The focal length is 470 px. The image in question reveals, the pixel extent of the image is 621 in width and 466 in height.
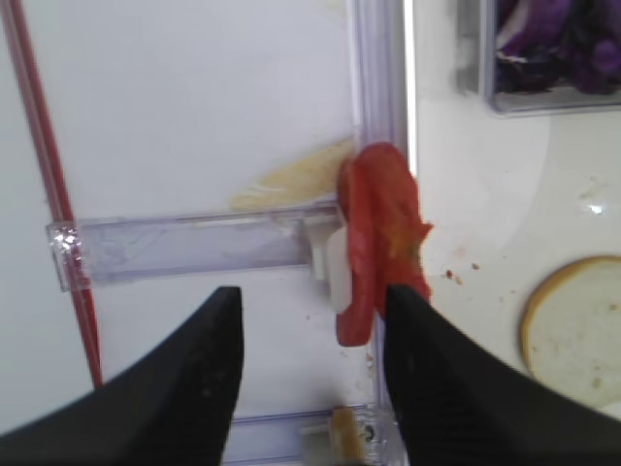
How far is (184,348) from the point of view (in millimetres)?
85

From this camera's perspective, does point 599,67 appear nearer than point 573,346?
Yes

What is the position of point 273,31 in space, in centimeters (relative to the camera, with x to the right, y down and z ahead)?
(-1.9, -8.8, 23.4)

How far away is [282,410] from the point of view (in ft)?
0.981

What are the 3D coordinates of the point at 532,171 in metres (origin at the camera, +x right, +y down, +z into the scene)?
(0.119, -0.021, 0.259)

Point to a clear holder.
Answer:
(185, 249)

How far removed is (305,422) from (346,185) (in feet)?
0.538

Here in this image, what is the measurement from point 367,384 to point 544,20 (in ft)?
0.724

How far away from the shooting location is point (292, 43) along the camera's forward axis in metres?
0.236

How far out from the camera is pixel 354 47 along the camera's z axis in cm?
23.8

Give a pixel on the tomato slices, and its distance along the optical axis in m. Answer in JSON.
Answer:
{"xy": [381, 237], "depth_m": 0.223}

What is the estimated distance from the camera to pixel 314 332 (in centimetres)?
28.4

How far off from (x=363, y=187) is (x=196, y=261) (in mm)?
108

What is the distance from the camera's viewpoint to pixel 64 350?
279mm

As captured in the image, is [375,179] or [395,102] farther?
[395,102]

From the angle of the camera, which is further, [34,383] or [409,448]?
[34,383]

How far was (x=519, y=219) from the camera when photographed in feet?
0.875

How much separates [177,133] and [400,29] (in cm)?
12.4

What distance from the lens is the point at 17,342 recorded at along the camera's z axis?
0.906 feet
